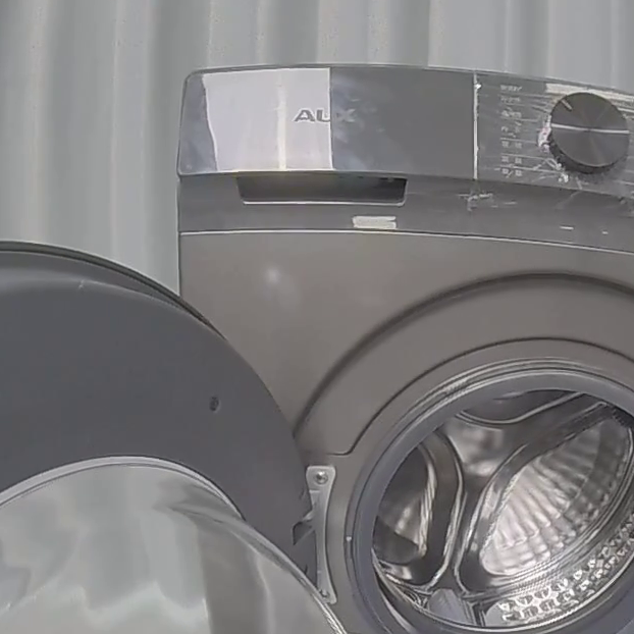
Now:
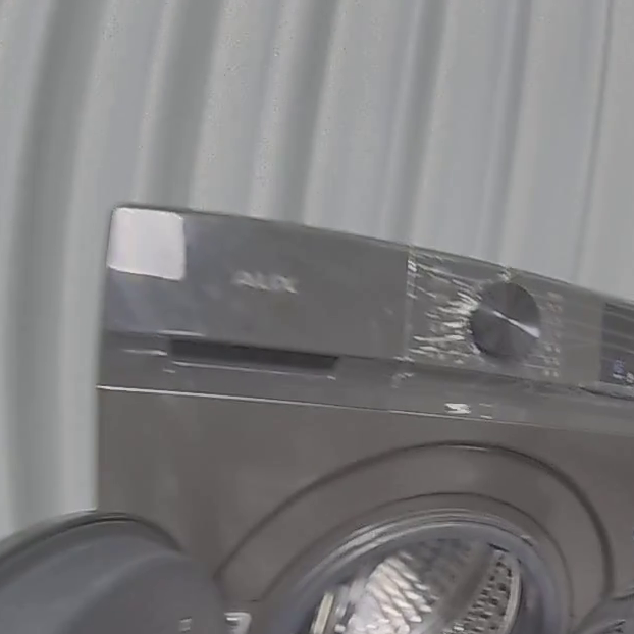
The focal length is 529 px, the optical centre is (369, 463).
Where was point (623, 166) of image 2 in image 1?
out of view
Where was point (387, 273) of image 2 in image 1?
[452, 94]
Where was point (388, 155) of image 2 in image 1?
[505, 58]
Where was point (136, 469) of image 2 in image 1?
[218, 308]
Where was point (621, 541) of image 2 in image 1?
out of view
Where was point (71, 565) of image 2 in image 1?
[57, 260]
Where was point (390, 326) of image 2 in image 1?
[459, 145]
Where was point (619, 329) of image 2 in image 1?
out of view
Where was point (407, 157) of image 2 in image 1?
[525, 58]
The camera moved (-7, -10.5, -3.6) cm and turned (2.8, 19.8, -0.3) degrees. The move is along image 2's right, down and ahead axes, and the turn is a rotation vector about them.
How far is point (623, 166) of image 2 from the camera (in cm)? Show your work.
Match in image 1: out of view, so can't triangulate
Estimated depth: about 100.4 cm
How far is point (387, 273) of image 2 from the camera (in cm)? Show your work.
Match in image 1: (452, 94)
Lens distortion: too large to triangulate
Estimated depth: about 37.5 cm
